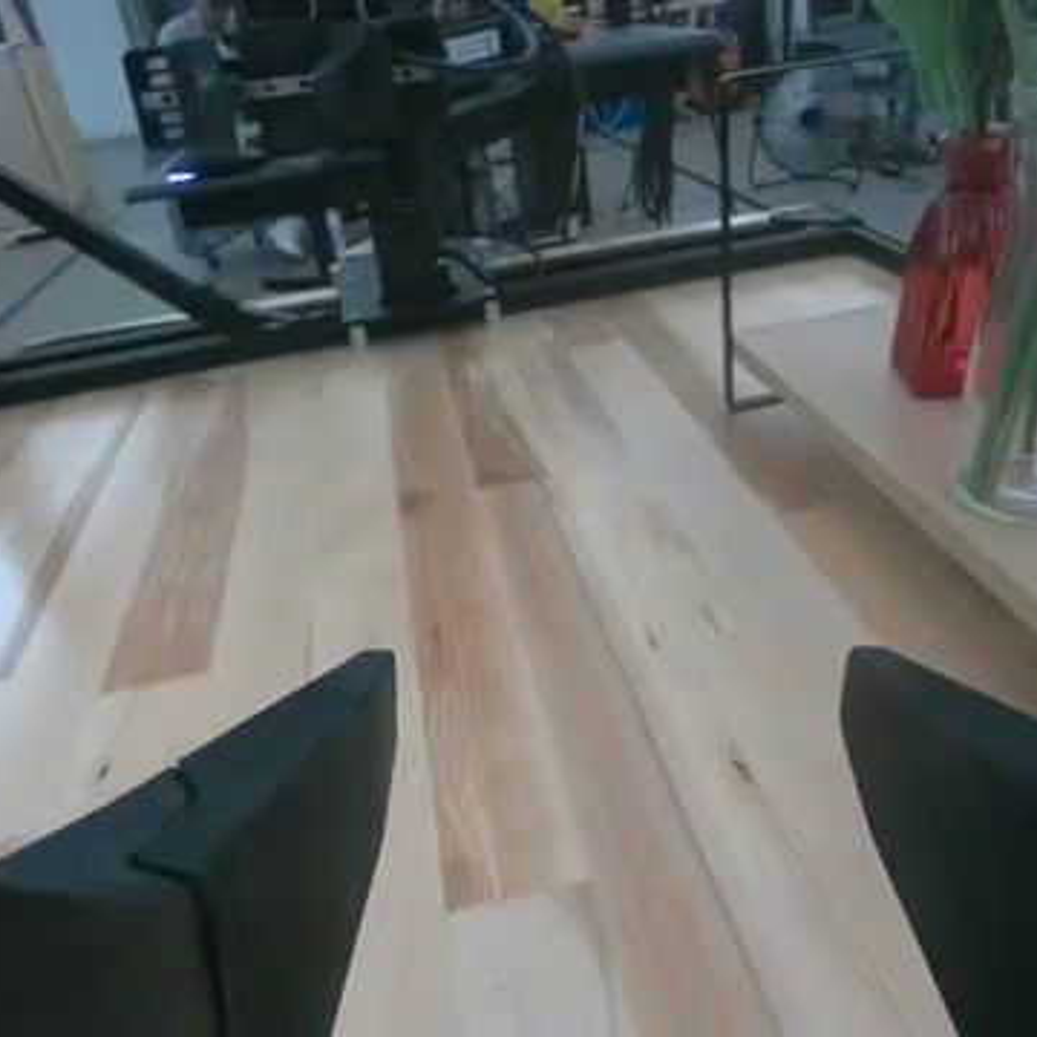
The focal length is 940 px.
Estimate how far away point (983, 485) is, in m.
0.343
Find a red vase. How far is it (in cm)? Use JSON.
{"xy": [954, 254], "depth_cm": 40.5}
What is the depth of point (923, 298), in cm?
42.3
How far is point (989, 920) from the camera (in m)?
0.079
